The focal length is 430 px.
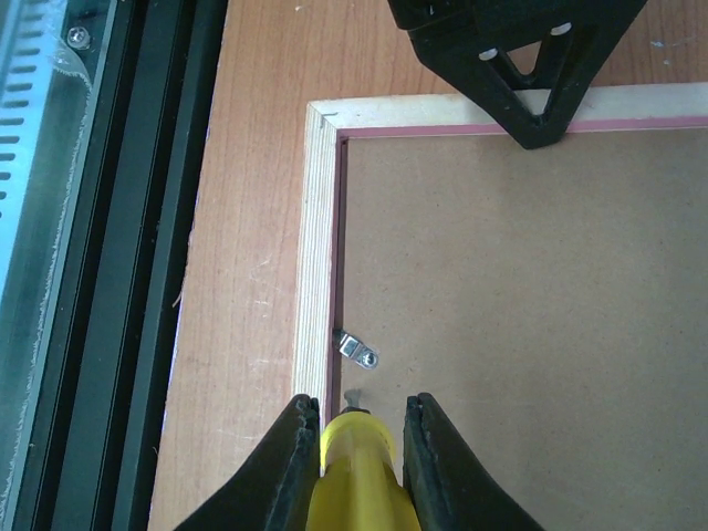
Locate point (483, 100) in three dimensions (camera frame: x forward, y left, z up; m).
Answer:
(0.156, -0.047, 0.059)

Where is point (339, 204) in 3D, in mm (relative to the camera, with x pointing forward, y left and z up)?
(201, 7, 27)

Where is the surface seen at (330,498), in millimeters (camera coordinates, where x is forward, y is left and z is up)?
(55, 3, -30)

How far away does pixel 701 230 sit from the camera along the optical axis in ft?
0.583

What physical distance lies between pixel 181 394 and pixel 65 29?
21.7cm

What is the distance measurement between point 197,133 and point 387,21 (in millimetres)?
114

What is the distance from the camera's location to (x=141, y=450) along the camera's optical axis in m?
0.196

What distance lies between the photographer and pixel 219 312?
20.4 centimetres

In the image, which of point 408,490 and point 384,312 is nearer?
point 408,490

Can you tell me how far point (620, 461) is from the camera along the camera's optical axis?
0.547 feet

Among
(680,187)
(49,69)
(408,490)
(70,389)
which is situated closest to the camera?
(408,490)

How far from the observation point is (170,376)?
0.661 feet

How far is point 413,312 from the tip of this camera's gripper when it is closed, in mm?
98

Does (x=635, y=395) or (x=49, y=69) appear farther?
(x=49, y=69)

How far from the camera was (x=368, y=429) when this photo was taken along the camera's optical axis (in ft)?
0.280

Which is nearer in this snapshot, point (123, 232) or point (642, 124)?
point (642, 124)

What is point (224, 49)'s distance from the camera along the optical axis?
231 millimetres

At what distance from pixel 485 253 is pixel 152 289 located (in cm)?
15.9

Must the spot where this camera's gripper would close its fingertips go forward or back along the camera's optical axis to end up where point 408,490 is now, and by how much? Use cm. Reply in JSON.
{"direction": "back", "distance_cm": 4.0}

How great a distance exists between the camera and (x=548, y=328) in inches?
7.08

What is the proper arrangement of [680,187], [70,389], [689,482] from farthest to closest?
[70,389]
[680,187]
[689,482]

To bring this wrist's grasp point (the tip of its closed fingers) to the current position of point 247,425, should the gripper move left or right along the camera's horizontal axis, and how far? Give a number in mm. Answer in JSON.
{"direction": "left", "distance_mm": 49}

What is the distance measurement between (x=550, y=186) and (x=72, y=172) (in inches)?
9.42

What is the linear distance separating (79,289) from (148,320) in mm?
41

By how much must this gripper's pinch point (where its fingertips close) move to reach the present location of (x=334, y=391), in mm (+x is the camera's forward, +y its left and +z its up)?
(91, 10, -22)

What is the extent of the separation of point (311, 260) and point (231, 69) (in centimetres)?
11.8

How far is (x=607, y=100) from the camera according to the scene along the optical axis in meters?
0.184
